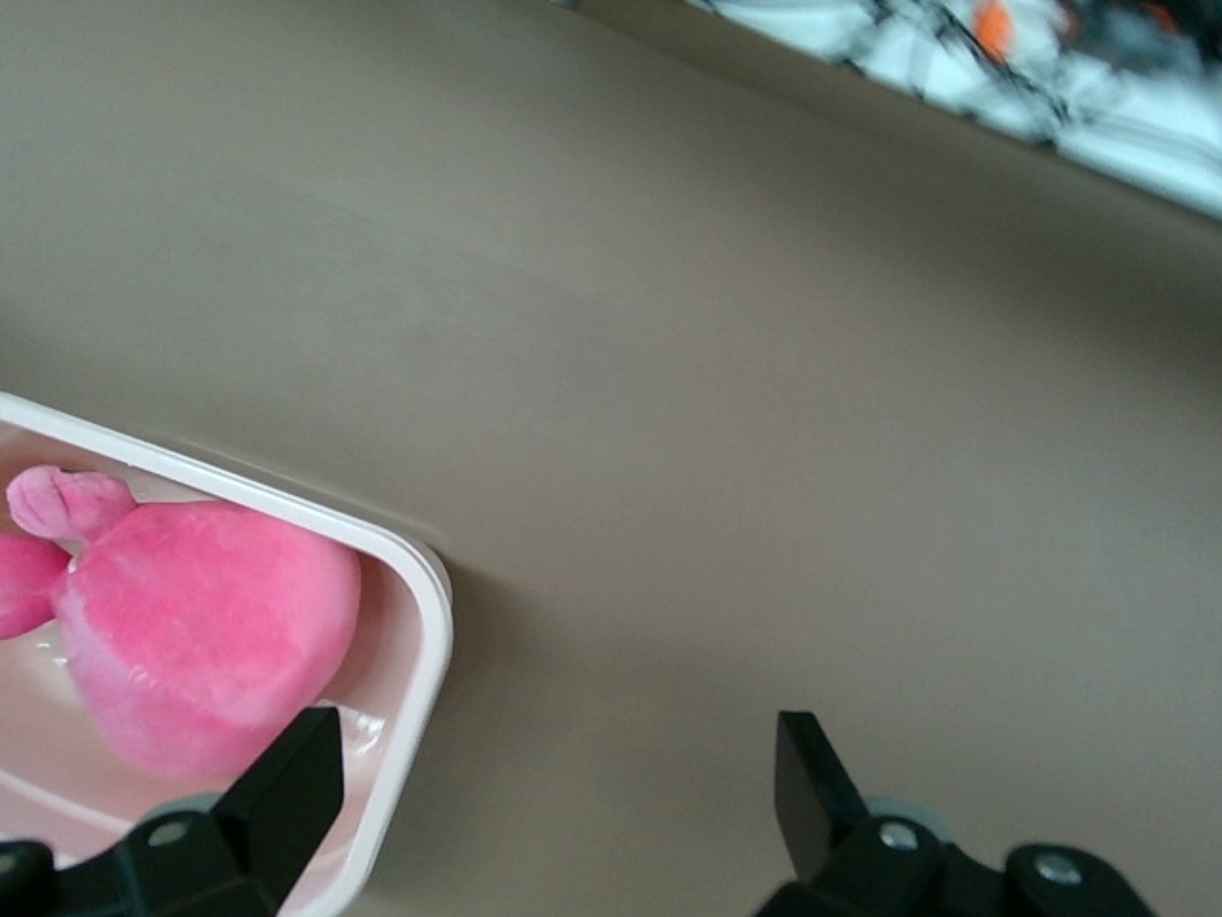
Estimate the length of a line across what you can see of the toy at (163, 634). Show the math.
Actual span ≈ 15.1 cm
Edge pixels: (133, 765), (194, 503)
Span in pixels = √((194 - 133)² + (765 - 503)²) = 269 px
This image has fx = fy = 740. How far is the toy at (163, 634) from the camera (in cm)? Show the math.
Distance = focal length · actual span / span in pixels = 740 · 15.1 / 269 = 41.5 cm
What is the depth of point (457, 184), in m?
0.542
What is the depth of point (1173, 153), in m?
0.479
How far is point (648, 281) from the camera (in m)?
0.545
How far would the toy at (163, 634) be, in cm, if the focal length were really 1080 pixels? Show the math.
Distance = focal length · actual span / span in pixels = 1080 · 15.1 / 269 = 60.6 cm
